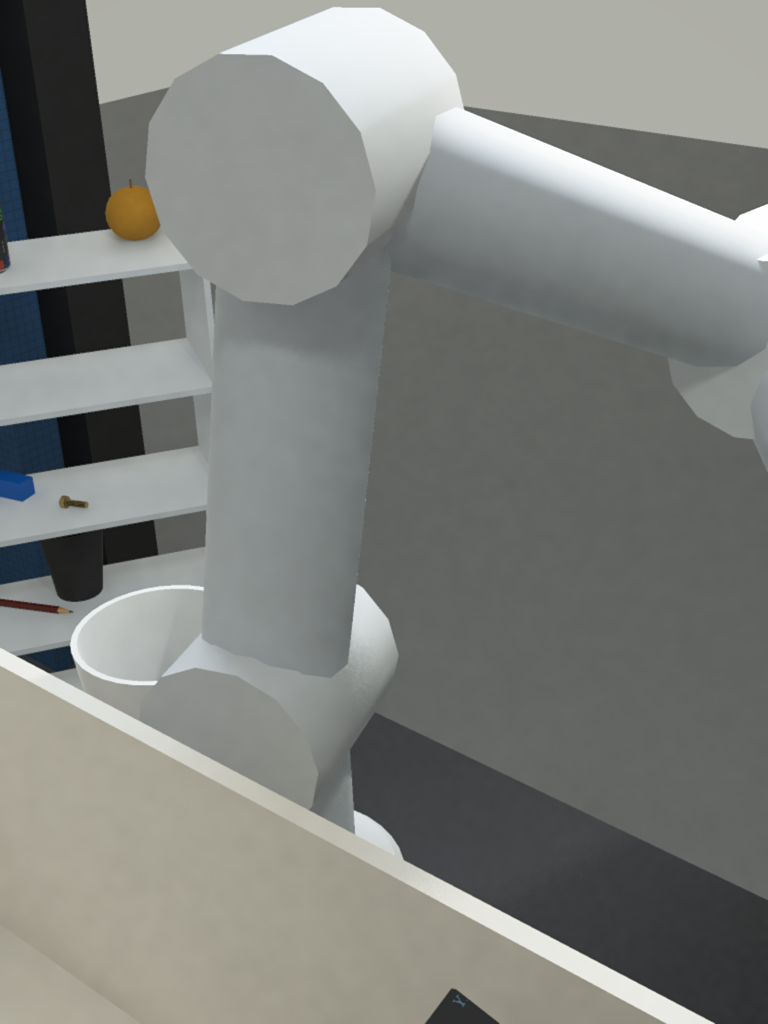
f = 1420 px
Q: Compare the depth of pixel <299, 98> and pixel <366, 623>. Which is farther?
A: Pixel <366, 623>.
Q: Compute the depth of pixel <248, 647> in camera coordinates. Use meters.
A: 0.566 metres.
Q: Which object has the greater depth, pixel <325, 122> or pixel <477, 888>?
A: Pixel <477, 888>.
